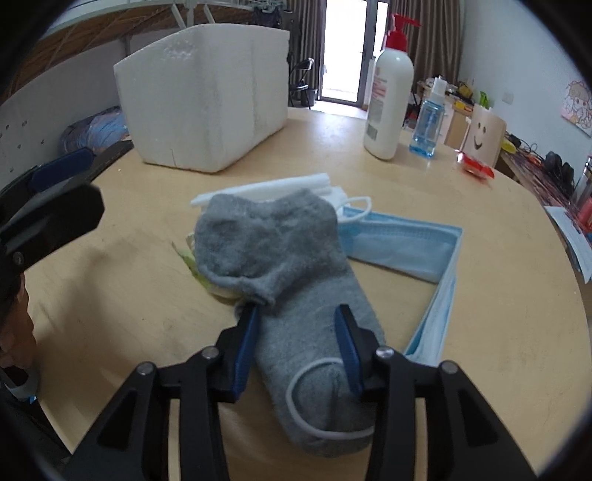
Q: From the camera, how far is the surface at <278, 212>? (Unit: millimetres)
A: 110
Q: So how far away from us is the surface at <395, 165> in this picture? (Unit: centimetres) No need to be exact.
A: 25
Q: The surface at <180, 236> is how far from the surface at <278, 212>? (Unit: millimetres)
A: 104
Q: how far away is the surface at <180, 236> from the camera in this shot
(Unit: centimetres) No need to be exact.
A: 17
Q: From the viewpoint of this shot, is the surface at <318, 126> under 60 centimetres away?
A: yes
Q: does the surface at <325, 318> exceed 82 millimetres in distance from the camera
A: yes
